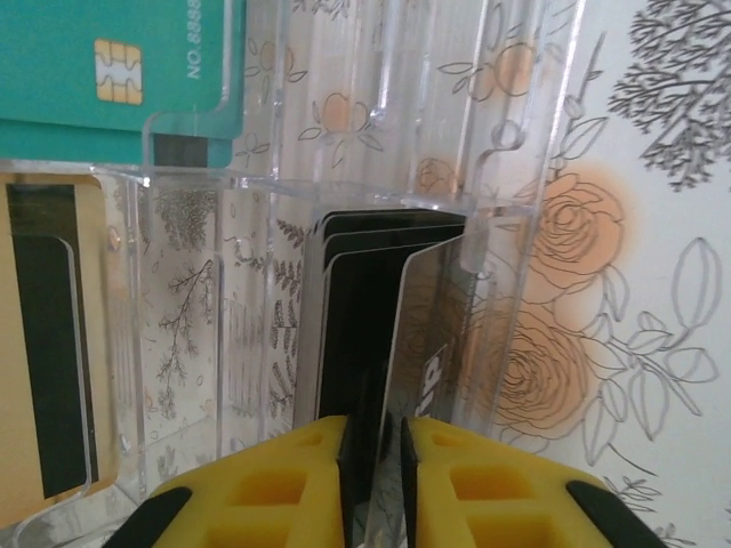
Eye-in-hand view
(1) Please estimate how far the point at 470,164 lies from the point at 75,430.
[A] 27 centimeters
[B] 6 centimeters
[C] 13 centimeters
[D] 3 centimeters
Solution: [C]
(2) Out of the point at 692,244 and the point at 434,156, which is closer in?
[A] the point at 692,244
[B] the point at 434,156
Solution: [A]
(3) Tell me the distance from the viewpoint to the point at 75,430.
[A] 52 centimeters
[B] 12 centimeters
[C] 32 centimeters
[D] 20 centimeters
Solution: [B]
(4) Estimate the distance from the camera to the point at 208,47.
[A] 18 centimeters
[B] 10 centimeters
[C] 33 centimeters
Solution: [B]
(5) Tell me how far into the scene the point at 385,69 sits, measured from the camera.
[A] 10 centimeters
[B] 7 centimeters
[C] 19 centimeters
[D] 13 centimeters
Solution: [D]
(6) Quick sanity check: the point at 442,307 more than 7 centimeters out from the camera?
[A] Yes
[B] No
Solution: [A]
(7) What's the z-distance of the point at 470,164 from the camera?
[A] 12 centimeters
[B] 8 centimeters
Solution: [A]
